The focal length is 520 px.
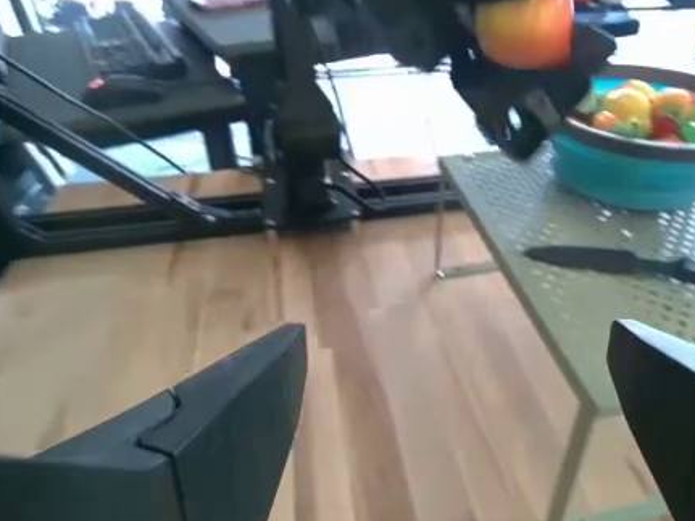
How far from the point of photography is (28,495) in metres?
0.042

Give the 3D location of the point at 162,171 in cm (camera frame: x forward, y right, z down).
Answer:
(83.8, -27.8, -13.6)

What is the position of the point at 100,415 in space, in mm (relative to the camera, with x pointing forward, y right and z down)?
(486, -210, 134)

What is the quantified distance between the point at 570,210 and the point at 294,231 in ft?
1.227

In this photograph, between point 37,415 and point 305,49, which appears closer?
point 37,415

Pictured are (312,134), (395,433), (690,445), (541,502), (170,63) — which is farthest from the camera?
(170,63)

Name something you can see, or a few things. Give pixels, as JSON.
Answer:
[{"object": "blue bowl", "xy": [663, 142]}]

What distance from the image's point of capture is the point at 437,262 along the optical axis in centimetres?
62.4

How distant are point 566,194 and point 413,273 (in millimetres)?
218

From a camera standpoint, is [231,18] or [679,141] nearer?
[679,141]

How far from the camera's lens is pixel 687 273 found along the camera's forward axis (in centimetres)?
34.4

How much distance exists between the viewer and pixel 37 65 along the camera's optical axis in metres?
1.047

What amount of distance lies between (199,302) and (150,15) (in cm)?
91.5

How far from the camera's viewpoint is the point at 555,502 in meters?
0.338

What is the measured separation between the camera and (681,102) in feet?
1.304

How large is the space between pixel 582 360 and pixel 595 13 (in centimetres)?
223.3

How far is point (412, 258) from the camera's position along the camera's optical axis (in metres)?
0.640

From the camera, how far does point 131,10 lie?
4.197ft
